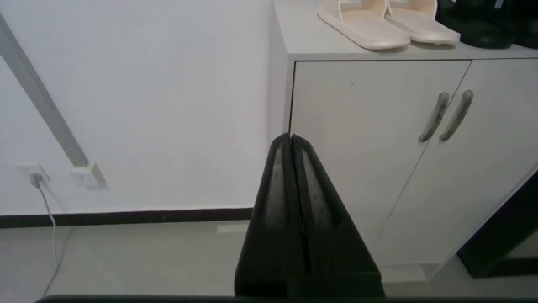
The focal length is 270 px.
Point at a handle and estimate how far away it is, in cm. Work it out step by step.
Location: (440, 109)
Edges: (424, 141), (447, 93)
Size in the image = √((447 - 424)² + (141 - 93)²) = 53 px
True size ≈ 9.1 cm
Depth = focal length × true size / size in the image = 270 × 9.1 / 53 = 46.4 cm
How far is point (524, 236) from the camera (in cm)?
77.3
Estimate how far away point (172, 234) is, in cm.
103.7
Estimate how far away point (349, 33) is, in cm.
40.7
